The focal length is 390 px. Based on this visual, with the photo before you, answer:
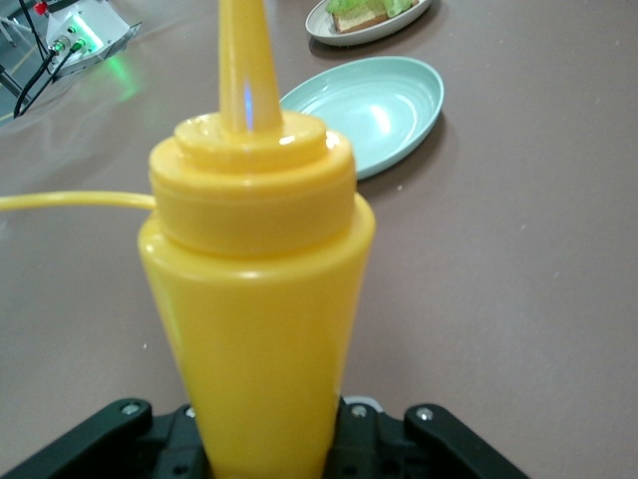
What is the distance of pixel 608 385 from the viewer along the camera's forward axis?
199 millimetres

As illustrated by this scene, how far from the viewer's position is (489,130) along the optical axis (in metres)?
0.345

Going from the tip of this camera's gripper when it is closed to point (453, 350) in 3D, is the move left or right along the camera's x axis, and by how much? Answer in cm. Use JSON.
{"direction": "right", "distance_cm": 9.2}

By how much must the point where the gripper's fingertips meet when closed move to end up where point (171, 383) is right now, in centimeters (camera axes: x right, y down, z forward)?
(-10.3, 4.9, 12.8)

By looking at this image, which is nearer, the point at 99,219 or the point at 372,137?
the point at 372,137

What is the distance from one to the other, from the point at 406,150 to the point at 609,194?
5.95 inches

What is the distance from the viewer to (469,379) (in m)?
0.223

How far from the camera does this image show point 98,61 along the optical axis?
3.139 feet

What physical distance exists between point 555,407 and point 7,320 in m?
0.505

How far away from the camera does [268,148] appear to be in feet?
0.208

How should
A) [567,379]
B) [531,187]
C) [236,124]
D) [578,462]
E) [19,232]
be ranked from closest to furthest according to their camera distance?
[236,124]
[578,462]
[567,379]
[531,187]
[19,232]

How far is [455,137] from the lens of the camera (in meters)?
0.354

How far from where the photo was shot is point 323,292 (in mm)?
68

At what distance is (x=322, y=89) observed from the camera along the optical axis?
46.5cm

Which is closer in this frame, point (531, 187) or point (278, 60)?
point (531, 187)

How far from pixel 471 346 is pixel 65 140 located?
29.62 inches

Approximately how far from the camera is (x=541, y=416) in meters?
0.200

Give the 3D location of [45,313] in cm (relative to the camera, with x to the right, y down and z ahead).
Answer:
(-28.6, 7.6, 39.6)

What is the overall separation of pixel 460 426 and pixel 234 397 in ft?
0.194

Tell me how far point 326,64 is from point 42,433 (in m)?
0.514

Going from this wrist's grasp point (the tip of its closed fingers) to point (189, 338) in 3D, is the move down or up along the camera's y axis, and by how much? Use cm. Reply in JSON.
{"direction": "up", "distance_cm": 4.2}

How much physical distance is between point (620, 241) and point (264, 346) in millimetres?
267

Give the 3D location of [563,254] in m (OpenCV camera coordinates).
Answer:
(0.158, 0.009, 0.250)

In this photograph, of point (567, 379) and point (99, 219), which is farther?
point (99, 219)

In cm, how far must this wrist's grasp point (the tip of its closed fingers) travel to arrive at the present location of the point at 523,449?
12.7

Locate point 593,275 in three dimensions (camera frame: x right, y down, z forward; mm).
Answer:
(168, 22, 236)

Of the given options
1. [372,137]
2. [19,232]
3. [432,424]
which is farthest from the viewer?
[19,232]
